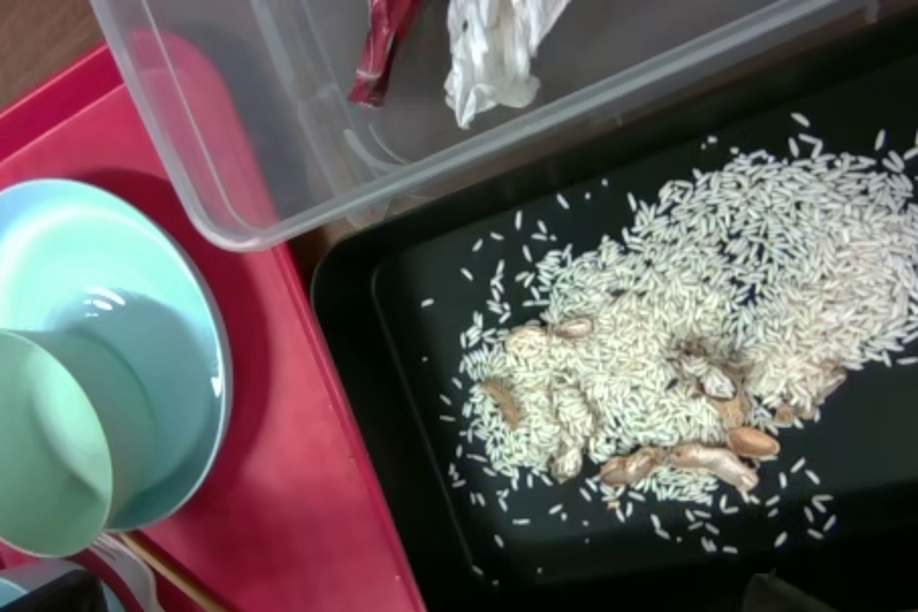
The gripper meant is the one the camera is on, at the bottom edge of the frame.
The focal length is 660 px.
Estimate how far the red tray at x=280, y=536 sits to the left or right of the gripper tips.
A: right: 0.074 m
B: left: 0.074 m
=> B: left: 0.074 m
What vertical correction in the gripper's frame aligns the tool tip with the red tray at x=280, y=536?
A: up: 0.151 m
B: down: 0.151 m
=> B: down: 0.151 m
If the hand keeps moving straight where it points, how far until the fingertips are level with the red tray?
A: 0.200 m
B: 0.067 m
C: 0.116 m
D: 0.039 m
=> A: 0.200 m
